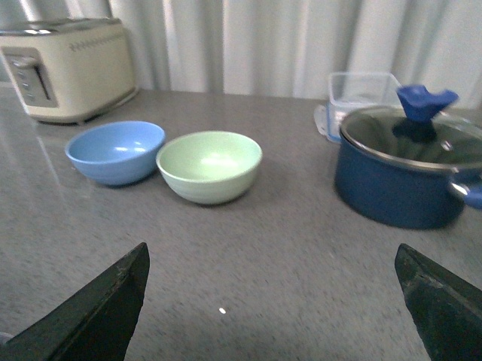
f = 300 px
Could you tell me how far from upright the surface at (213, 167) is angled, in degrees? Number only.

52

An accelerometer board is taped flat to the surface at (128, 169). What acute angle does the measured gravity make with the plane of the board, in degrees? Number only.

16

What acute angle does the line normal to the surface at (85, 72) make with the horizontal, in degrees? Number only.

2

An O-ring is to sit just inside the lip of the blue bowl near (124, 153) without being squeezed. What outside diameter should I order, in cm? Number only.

13

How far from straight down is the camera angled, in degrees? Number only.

57

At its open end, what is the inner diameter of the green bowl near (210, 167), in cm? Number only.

12

